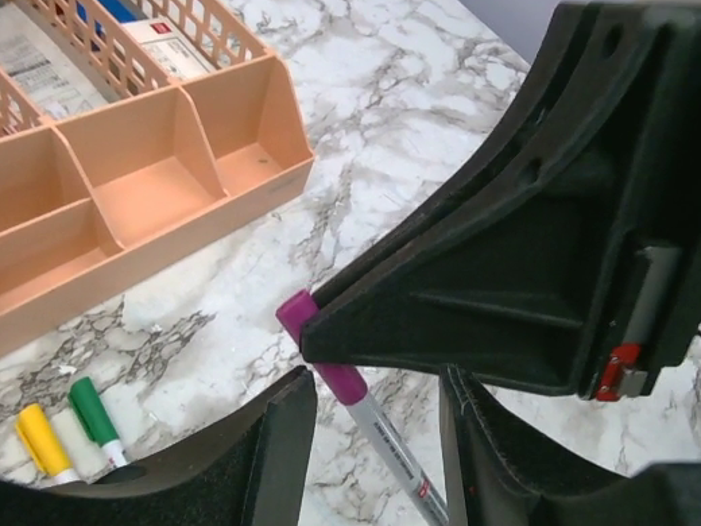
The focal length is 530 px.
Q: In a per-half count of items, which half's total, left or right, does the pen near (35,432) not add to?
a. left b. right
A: b.
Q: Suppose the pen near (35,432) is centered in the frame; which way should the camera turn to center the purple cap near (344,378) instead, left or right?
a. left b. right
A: b.
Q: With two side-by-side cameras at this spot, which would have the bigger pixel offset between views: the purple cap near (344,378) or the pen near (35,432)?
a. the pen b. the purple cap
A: b.
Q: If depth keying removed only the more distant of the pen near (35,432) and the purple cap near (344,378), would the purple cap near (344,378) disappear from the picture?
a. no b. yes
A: a.
